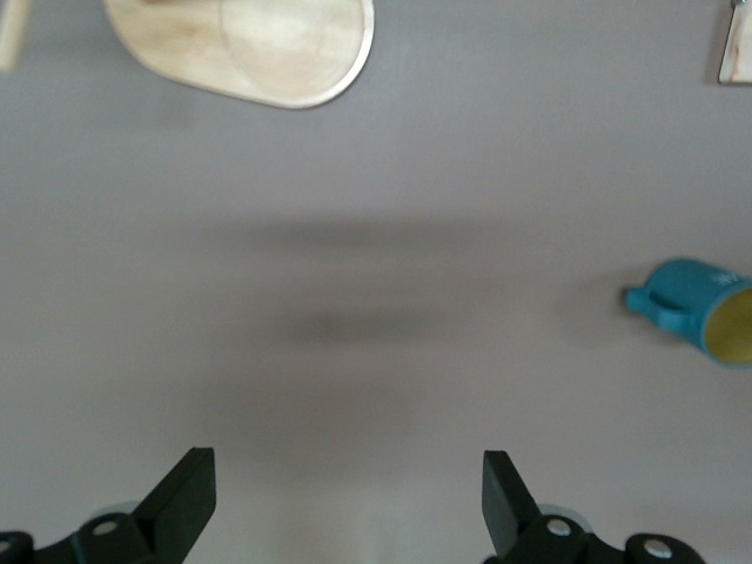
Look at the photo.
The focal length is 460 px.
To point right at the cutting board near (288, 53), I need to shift seven centimetres to the left and twenty-four centimetres up.
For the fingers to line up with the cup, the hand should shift twenty-nine centimetres to the right.
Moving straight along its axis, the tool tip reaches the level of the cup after twenty-four centimetres.
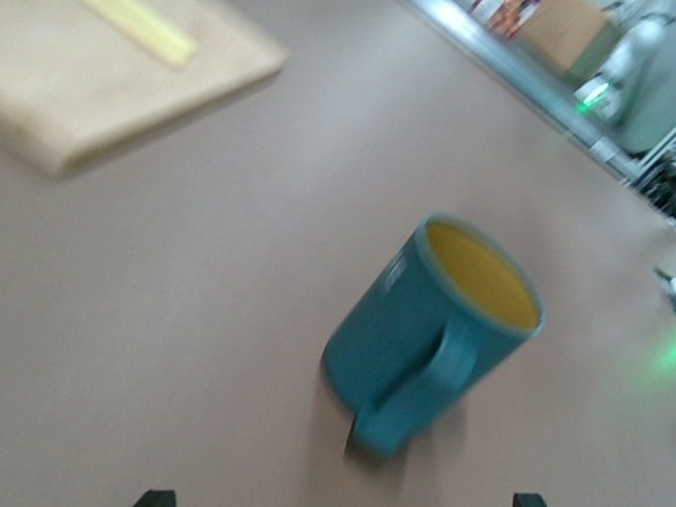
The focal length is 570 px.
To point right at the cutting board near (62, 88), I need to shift seventeen centimetres to the left and sixteen centimetres up.
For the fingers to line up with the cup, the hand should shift four centimetres to the right.
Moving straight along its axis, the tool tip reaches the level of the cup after nine centimetres.
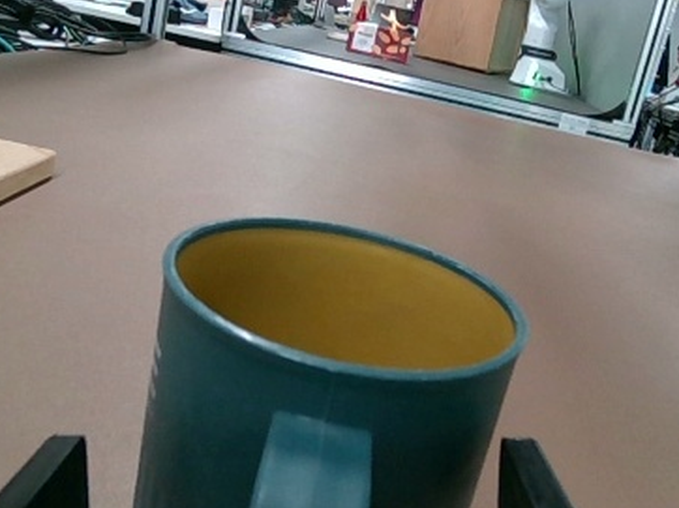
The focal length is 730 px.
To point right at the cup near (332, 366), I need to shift one centimetre to the right and four centimetres up.
